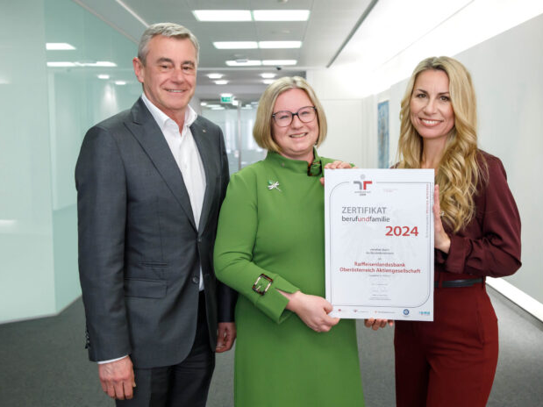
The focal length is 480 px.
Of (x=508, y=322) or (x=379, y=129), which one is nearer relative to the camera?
(x=508, y=322)

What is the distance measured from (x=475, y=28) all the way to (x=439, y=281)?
17.8 feet

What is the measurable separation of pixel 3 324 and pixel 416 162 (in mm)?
4355

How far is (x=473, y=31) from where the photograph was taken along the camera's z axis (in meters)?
6.12

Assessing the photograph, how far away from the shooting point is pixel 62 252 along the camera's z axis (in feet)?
16.3

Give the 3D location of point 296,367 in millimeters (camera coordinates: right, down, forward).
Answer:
(81, 540, 1589)

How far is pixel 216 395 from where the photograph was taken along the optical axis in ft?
10.3

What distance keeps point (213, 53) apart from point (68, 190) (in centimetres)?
613

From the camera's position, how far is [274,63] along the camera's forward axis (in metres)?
11.9

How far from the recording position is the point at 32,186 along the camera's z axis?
15.2 ft

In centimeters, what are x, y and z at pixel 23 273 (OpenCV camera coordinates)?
(-238, 67, 467)

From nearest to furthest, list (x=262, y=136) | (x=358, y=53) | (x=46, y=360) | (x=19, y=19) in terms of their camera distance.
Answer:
1. (x=262, y=136)
2. (x=46, y=360)
3. (x=19, y=19)
4. (x=358, y=53)

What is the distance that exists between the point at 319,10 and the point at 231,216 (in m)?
6.17

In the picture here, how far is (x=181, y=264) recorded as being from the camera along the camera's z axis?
1.71 metres

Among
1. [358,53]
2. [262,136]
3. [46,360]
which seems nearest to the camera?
[262,136]

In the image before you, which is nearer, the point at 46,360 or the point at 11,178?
the point at 46,360

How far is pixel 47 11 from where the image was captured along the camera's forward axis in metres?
4.68

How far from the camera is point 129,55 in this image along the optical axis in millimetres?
7427

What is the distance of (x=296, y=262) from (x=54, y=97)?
13.4 feet

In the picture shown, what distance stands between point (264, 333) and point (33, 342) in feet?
11.0

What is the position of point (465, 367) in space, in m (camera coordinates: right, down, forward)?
(0.65, 0.55, 1.59)

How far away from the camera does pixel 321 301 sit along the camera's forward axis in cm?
150
